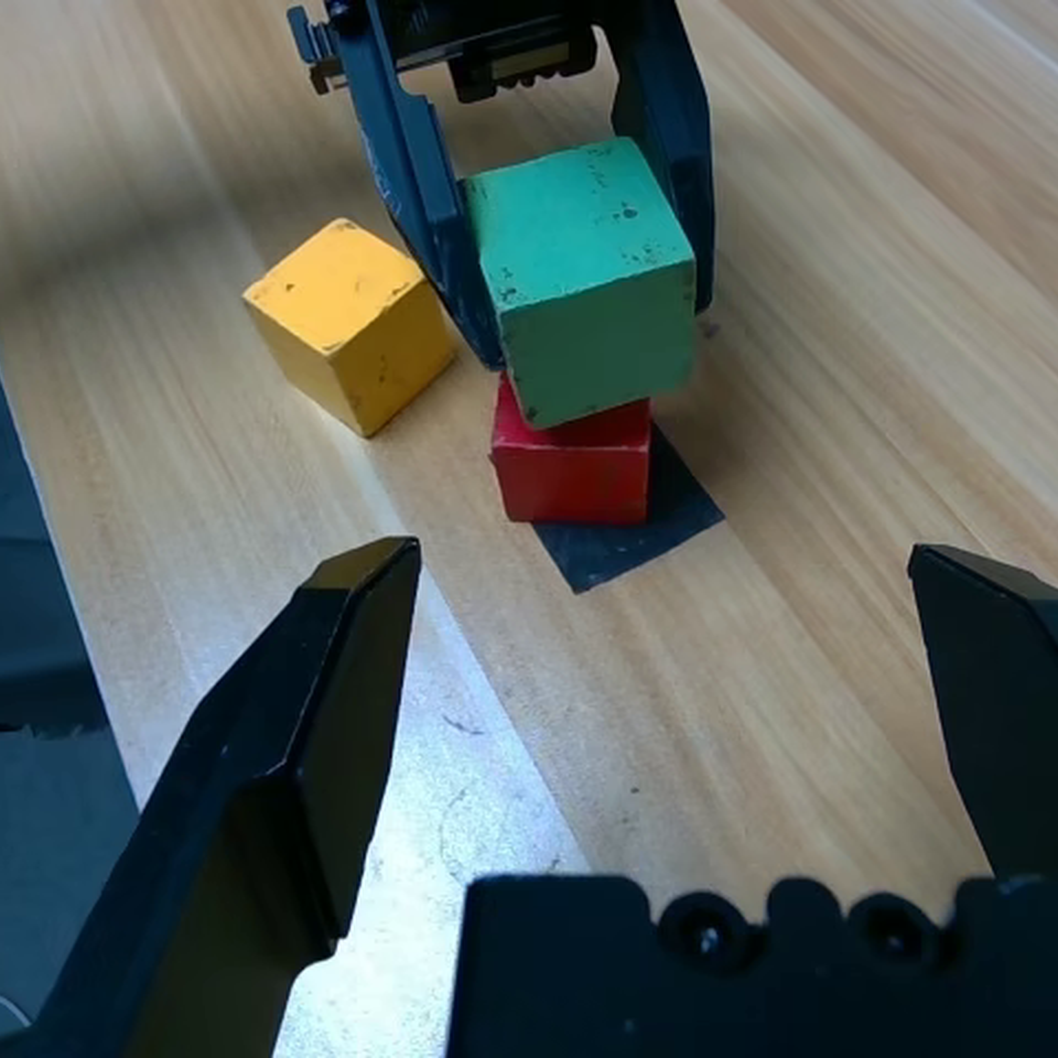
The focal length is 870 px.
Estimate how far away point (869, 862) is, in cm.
19.8
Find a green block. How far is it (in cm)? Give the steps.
Pixel: (587, 252)
Opposite edges: (560, 152), (623, 405)
Size in pixels = √((623 - 560)² + (405 - 152)²) = 261 px
Actual size ≈ 5.9 cm
Depth = focal length × actual size / size in pixels = 870 × 5.9 / 261 = 19.7 cm
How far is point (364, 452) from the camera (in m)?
0.26
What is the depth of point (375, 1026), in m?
0.19
